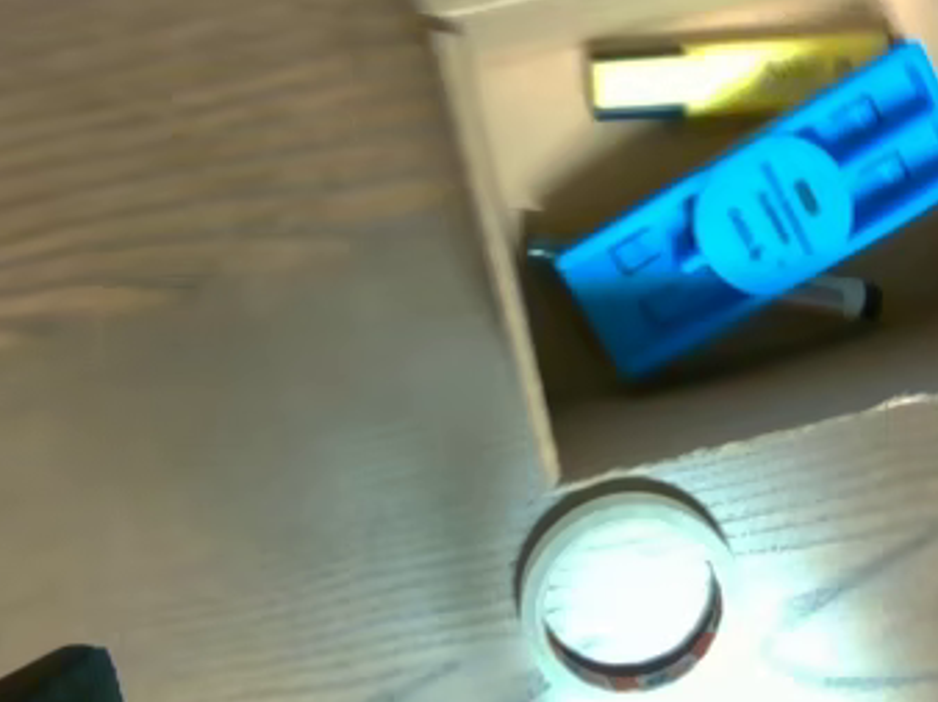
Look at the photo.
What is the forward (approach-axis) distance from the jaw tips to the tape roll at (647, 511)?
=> Something like 23.2 cm.
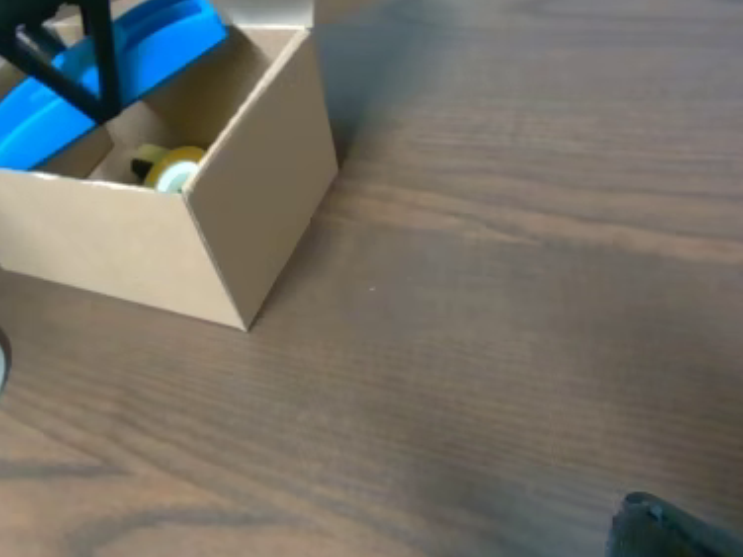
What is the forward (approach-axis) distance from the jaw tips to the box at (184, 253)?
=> Something like 22.3 cm.
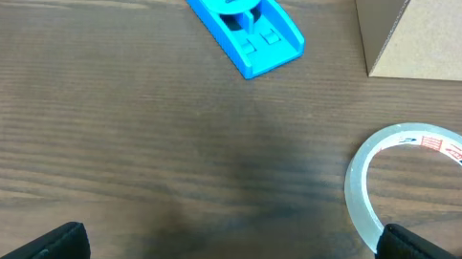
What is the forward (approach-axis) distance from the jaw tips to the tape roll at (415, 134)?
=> Something like 10.5 cm.
